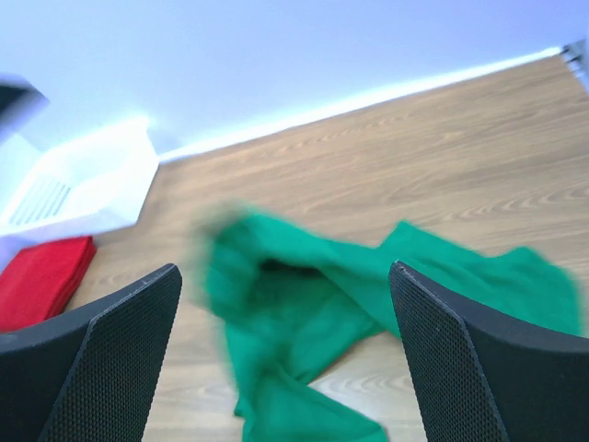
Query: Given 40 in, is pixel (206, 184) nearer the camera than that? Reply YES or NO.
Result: YES
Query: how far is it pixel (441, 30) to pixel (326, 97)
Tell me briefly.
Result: Roughly 9.3 in.
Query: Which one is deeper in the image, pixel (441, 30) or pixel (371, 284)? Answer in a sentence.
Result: My answer is pixel (441, 30).
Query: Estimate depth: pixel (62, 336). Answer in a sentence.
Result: Pixel (62, 336) sits about 3.0 in away.
